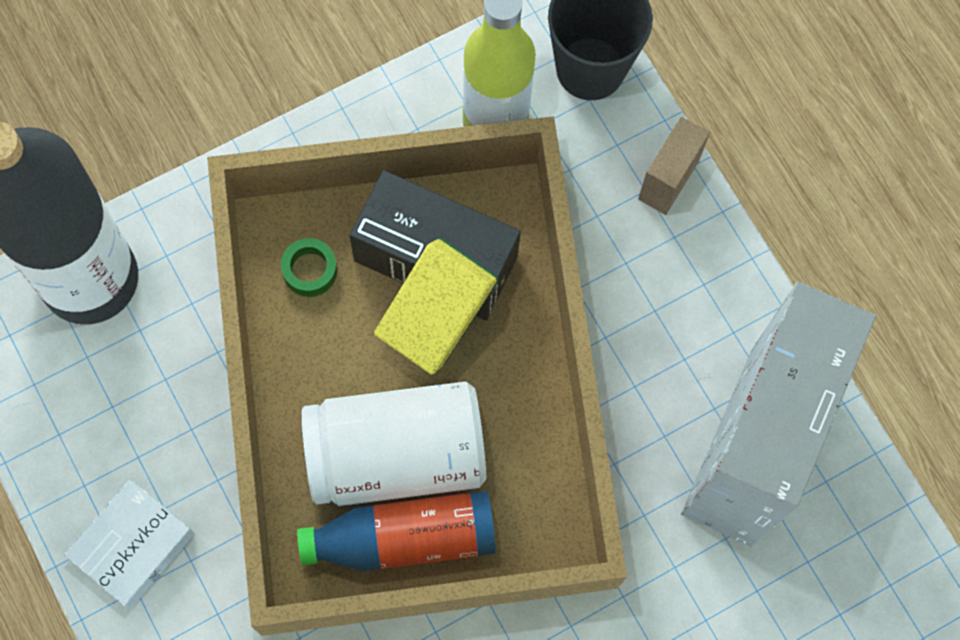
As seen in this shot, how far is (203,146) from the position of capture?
2.446 metres

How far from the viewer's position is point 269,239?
4.813 feet

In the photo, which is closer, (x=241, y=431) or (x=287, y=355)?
(x=241, y=431)

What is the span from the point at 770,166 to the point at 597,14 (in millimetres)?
1016

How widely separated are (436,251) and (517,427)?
17.9 centimetres

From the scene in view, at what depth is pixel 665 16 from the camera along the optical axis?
8.263 feet

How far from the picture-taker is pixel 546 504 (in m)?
1.405

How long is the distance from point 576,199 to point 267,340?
0.303 m

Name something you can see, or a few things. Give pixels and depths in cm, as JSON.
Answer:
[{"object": "jar", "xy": [394, 444], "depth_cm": 132.8}, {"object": "box", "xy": [779, 415], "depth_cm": 122.9}]

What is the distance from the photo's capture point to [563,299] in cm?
140.9

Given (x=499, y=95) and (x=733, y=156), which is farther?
(x=733, y=156)

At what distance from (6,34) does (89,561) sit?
1352 millimetres

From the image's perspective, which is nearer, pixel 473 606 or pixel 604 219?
pixel 473 606

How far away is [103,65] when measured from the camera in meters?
2.479

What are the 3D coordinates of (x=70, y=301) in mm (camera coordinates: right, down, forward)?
(-342, -15, 1378)

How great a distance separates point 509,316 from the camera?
1451mm

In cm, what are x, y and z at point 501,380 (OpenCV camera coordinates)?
(1.9, 5.3, 143.4)

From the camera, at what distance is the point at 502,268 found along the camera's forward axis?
1.388 meters
